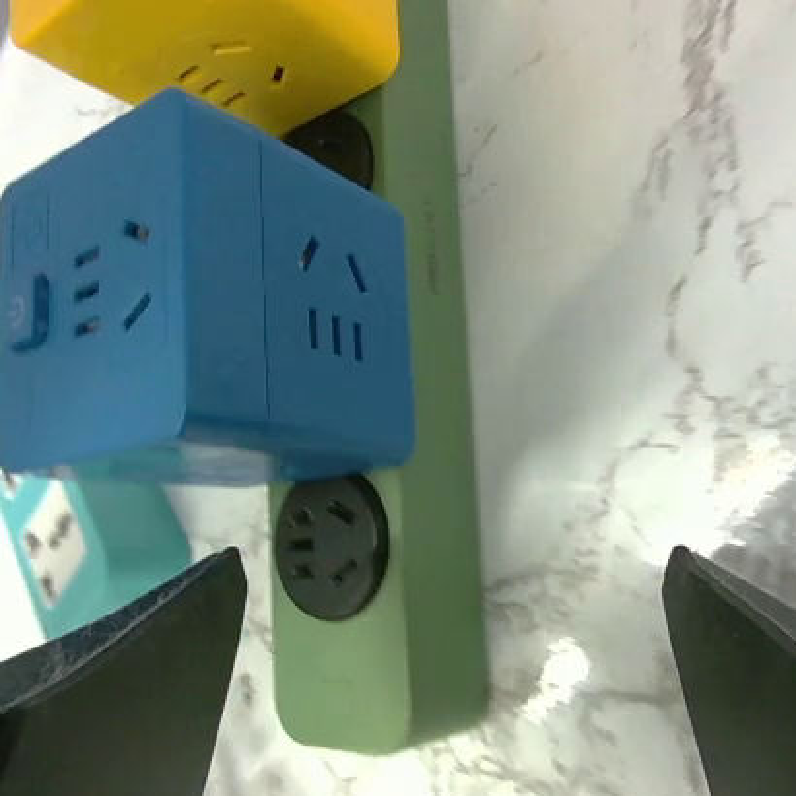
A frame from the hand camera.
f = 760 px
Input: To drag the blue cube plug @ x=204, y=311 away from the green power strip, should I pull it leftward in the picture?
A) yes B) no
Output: A
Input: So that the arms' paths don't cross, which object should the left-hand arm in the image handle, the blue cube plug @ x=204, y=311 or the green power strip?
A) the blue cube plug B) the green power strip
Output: A
